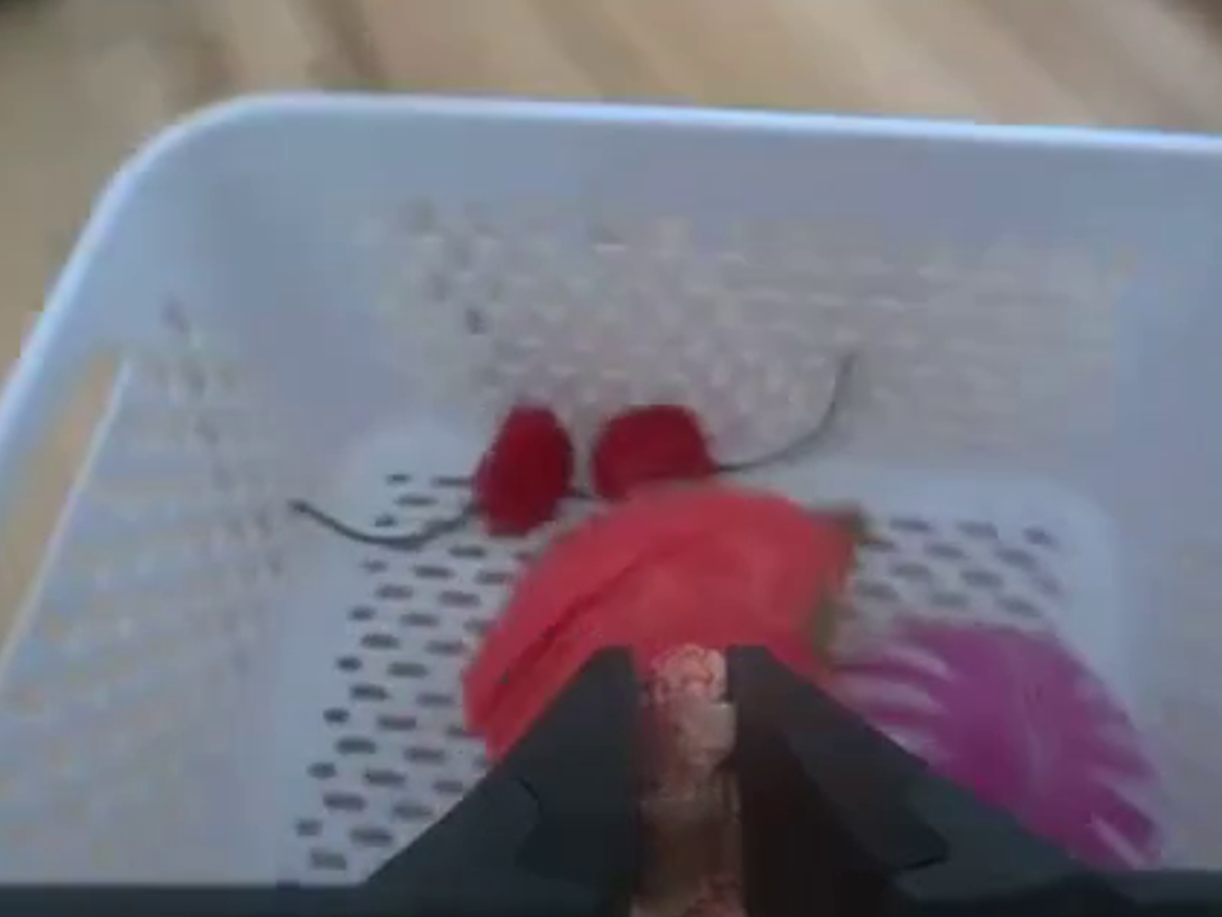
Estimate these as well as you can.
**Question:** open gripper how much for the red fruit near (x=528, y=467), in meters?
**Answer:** Approximately 0.019 meters.

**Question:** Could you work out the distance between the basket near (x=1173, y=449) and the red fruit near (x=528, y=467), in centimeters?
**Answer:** Approximately 12.3 centimeters.

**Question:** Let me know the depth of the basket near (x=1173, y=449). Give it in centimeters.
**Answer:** Approximately 17.1 centimeters.

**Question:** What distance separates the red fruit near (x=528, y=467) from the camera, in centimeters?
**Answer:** Approximately 20.0 centimeters.

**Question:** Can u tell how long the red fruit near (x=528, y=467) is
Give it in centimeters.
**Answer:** Approximately 2.7 centimeters.

